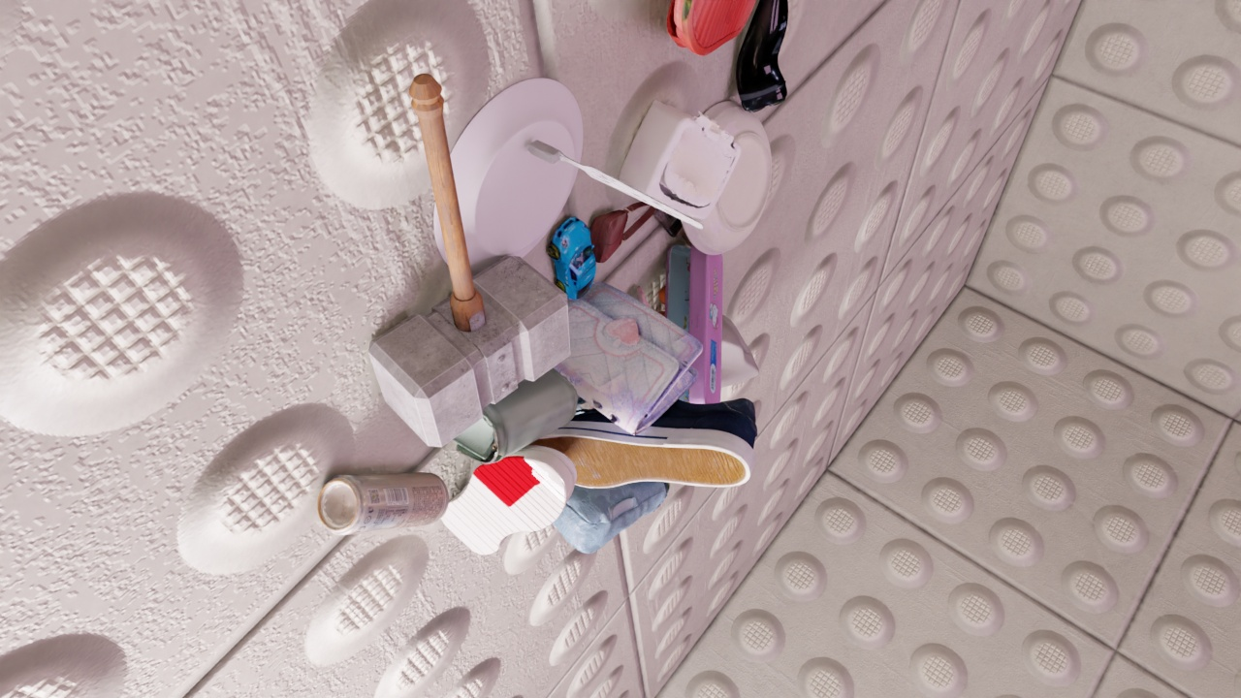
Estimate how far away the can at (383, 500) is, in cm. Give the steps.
Edge pixels: (317, 506), (449, 501)
Physical size across the line of sight ≈ 12.5 cm
Size in the image = √((449 - 317)² + (506 - 501)²) = 132 px
Focal length ≈ 890 px
Distance = focal length · physical size / size in the image = 890 · 12.5 / 132 = 84.3 cm
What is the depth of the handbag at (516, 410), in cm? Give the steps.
Edge pixels: (460, 452), (573, 387)
Physical size across the line of sight ≈ 12.8 cm
Size in the image = √((573 - 460)² + (452 - 387)²) = 130 px
Distance = focal length · physical size / size in the image = 890 · 12.8 / 130 = 87.6 cm
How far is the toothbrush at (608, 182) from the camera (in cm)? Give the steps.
Edge pixels: (527, 142), (700, 228)
Physical size across the line of sight ≈ 15.4 cm
Size in the image = √((700 - 527)² + (228 - 142)²) = 193 px
Distance = focal length · physical size / size in the image = 890 · 15.4 / 193 = 71.0 cm
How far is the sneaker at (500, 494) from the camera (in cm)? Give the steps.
Edge pixels: (446, 528), (574, 467)
Physical size across the line of sight ≈ 15.3 cm
Size in the image = √((574 - 446)² + (528 - 467)²) = 142 px
Distance = focal length · physical size / size in the image = 890 · 15.3 / 142 = 95.9 cm
